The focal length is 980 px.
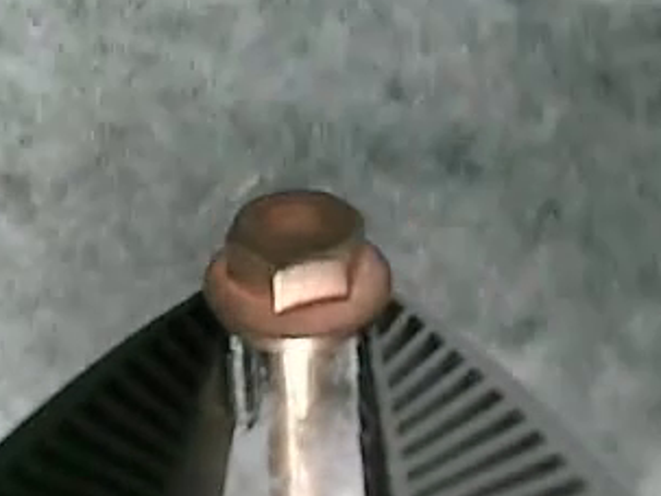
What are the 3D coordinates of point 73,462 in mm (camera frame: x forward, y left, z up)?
(98, 25, -21)

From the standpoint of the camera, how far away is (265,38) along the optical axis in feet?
0.671

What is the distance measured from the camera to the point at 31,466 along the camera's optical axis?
97mm

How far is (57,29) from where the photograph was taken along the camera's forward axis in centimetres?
20.2

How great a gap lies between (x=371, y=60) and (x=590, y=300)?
8.1 centimetres

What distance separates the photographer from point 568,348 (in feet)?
0.808

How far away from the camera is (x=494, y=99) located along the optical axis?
0.697 feet

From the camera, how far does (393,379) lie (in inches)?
4.27

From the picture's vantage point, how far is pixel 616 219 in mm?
228

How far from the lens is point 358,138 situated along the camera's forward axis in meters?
0.217

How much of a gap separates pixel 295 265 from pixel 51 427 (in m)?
0.032

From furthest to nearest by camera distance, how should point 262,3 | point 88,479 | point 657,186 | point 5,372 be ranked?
point 5,372 > point 657,186 > point 262,3 > point 88,479

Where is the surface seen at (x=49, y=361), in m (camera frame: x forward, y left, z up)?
(0.246, 0.070, -0.028)

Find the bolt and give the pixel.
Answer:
(304,442)

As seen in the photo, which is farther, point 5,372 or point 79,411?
point 5,372

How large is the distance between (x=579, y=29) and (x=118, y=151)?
103mm

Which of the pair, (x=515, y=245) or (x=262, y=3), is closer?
(x=262, y=3)

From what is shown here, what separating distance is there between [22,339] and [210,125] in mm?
75
